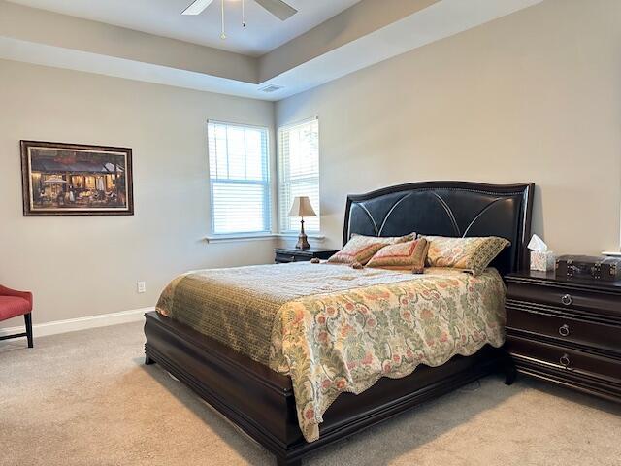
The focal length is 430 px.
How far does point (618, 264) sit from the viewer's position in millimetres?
2572

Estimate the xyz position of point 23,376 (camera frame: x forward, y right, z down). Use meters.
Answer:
(3.21, -2.14, 1.07)

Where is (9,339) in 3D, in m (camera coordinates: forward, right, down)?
(3.94, -2.76, 0.97)

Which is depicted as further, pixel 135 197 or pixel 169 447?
pixel 135 197

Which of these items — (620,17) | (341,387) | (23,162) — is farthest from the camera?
(23,162)

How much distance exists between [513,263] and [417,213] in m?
0.98

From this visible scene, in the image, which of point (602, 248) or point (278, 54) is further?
point (278, 54)

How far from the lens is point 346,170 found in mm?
4883

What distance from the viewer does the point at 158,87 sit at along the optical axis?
4965 millimetres

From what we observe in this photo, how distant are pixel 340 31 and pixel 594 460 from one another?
3.67 metres

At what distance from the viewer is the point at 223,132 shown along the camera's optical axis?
18.1 ft

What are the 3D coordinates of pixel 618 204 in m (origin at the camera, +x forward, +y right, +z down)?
(2.83, 2.03, -0.19)

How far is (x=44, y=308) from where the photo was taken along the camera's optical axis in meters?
4.34

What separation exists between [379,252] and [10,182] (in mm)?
3576

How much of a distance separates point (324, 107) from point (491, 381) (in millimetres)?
3485

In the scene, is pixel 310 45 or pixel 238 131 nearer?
pixel 310 45

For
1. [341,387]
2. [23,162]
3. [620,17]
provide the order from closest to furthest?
[341,387] → [620,17] → [23,162]

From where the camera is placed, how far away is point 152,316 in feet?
10.9

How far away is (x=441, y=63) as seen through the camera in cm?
384

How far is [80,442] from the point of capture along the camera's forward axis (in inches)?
89.4

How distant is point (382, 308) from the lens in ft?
7.80

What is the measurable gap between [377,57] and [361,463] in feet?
11.9

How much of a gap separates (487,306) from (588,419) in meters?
0.84
